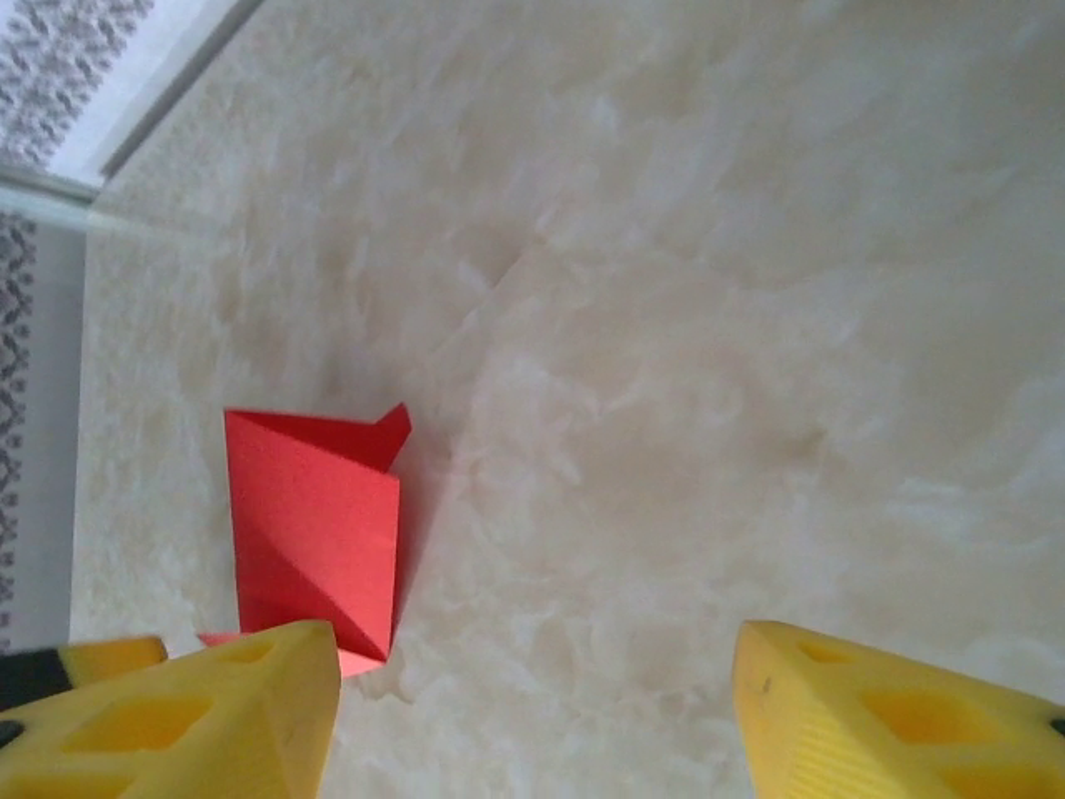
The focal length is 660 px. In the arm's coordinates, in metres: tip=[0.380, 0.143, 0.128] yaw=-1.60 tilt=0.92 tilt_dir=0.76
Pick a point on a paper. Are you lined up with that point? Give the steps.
Paper: at (312, 486)
Going straight down, the gripper lands at: (824, 578)
Offset right in the picture ≈ -0.200 m
Offset up in the picture ≈ 0.027 m
Picture right, in the arm's axes = (cos(yaw), sin(yaw)) = (cos(-1.60), sin(-1.60)) = (-0.029, -1.000)
Picture up, in the arm's axes = (-sin(yaw), cos(yaw)) = (1.000, -0.029)
Move = offset right × picture right + offset up × picture up = -0.200 × (-0.029, -1.000) + 0.027 × (1.000, -0.029) = (0.033, 0.199) m
New position = tip + move = (0.380, 0.143) + (0.033, 0.199) = (0.413, 0.342) m
Distance to move = √(0.033² + 0.199²) = 0.202 m
Lined up (within 0.02 m)? 0.202 ≥ 0.02, so no
